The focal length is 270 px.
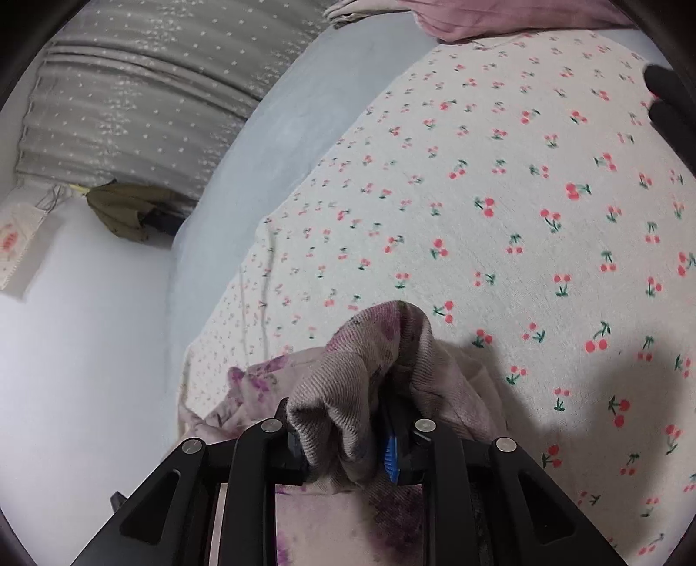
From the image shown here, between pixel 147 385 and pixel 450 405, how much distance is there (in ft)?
6.251

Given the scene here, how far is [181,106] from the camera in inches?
51.28

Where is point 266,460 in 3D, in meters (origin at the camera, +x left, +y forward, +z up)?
(0.023, 0.064, -0.044)

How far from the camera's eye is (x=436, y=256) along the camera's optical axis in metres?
0.188

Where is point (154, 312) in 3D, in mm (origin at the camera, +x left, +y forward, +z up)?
(1467, 1660, -70)

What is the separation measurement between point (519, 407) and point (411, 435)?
9.3cm

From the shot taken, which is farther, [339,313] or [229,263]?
[229,263]

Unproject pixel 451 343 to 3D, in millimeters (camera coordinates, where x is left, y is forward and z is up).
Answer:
(-66, 165, -26)

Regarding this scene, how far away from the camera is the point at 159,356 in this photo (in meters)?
1.519

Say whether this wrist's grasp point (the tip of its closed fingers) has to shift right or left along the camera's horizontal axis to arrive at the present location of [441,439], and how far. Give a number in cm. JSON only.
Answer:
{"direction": "right", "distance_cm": 2.7}

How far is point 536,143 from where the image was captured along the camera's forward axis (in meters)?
0.136

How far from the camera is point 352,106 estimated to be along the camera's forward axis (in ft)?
1.076

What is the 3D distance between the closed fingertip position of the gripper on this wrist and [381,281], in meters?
0.109

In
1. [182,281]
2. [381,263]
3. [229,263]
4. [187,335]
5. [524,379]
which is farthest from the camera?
[182,281]

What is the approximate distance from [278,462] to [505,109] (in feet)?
0.898

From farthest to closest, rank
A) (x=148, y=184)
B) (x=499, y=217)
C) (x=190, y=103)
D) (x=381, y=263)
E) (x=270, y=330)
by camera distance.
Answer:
1. (x=148, y=184)
2. (x=190, y=103)
3. (x=270, y=330)
4. (x=381, y=263)
5. (x=499, y=217)

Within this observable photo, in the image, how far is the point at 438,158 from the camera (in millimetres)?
201

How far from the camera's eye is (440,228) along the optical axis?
18.9cm

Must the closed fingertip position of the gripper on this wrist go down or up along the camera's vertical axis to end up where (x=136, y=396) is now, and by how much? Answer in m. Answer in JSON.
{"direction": "down", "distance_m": 0.552}

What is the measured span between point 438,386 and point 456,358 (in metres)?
0.058

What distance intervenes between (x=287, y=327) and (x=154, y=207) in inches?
85.88

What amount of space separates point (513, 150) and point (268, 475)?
0.234 m

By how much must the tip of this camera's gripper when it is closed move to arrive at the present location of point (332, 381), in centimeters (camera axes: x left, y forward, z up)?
(0.6, -5.3, 1.4)

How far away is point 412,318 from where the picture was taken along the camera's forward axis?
106mm

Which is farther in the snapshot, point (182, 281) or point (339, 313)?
point (182, 281)

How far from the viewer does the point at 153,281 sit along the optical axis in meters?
1.778

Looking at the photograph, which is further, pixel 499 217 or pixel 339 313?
pixel 339 313
